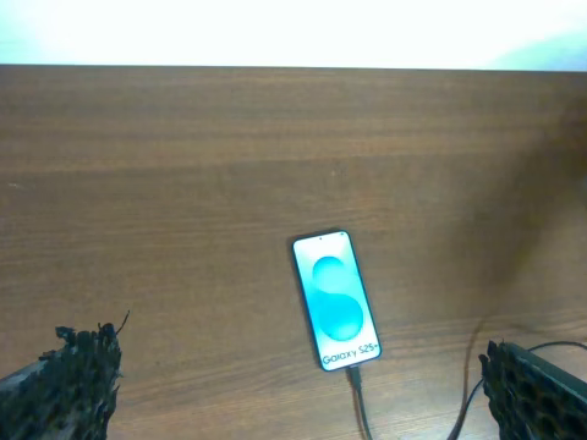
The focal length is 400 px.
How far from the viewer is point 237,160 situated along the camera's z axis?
1.706ft

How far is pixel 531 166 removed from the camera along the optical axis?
601mm

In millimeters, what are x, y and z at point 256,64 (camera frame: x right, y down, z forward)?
(-53, -222, 567)

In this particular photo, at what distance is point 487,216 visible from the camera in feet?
1.835

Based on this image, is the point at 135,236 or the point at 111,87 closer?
the point at 135,236

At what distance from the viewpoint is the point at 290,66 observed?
0.579m

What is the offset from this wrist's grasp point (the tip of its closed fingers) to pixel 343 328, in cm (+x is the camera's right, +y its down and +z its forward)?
(5.6, 9.4, 37.2)

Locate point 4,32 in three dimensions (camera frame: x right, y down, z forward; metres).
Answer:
(-0.328, -0.213, 0.461)

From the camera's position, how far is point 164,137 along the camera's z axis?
0.512m

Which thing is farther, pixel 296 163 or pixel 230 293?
pixel 296 163

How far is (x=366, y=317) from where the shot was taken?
1.561 ft

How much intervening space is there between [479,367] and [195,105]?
1.643ft

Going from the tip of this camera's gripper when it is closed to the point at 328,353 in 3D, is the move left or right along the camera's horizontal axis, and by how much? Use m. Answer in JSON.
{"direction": "right", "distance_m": 0.037}

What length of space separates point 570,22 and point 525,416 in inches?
27.00

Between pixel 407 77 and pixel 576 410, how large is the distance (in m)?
0.617

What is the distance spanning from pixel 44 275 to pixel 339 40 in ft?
1.523

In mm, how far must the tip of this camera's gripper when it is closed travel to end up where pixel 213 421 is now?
384

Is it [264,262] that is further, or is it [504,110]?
[504,110]

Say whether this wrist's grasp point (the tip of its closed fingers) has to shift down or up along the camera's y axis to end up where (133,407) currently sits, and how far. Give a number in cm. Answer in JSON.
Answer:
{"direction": "down", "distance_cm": 16.1}

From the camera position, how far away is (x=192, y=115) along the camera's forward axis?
0.528 m

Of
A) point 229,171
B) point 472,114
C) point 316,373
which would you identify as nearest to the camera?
point 316,373

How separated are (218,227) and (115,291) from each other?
0.133m

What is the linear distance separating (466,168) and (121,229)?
1.570ft

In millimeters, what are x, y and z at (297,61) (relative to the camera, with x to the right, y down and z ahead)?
(7, -228, 572)

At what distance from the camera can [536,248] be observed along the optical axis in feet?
1.829

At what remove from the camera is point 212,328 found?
0.452 meters

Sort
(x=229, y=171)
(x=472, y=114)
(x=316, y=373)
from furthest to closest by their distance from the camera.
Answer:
(x=472, y=114), (x=229, y=171), (x=316, y=373)
